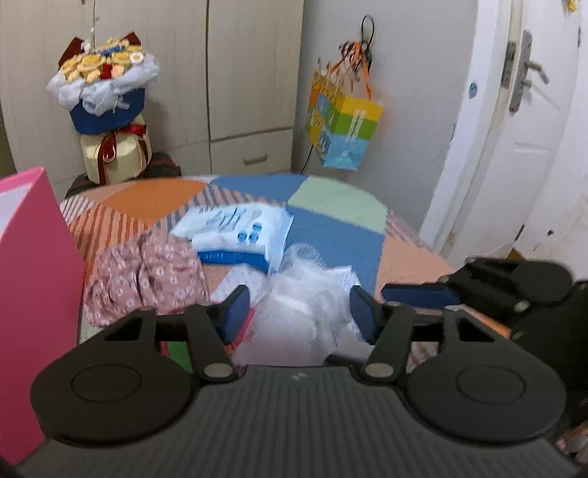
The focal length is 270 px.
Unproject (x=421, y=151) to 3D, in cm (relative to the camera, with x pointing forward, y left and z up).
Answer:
(56.5, -28.5, 17.1)

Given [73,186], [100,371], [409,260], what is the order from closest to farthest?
1. [100,371]
2. [409,260]
3. [73,186]

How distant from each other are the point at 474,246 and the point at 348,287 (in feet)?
2.752

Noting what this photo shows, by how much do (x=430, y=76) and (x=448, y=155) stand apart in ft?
0.586

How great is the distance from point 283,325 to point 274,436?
11.2 cm

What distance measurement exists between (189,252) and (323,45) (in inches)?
34.19

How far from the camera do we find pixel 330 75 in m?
0.653

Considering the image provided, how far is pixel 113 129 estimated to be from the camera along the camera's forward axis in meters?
0.490

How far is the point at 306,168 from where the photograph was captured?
1098mm

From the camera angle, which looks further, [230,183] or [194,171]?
[194,171]

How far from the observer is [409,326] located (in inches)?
3.27

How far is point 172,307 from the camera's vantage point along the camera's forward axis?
0.161 meters

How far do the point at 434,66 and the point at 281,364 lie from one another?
60.8cm

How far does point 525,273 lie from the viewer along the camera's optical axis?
0.402ft

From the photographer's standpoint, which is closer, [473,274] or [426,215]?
[473,274]

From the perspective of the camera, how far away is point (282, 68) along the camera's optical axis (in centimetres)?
86.2

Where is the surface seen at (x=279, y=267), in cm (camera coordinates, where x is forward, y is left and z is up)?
(21.3, 1.4, -3.2)

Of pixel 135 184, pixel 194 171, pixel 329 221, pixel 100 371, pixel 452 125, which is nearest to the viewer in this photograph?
pixel 100 371

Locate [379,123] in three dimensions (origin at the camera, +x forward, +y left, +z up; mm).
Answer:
(659, -215, 269)

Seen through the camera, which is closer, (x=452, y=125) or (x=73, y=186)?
(x=452, y=125)

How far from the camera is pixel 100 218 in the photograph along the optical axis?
0.277 meters

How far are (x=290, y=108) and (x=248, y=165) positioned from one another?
0.892 feet

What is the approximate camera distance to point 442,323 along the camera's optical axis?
8.1 cm
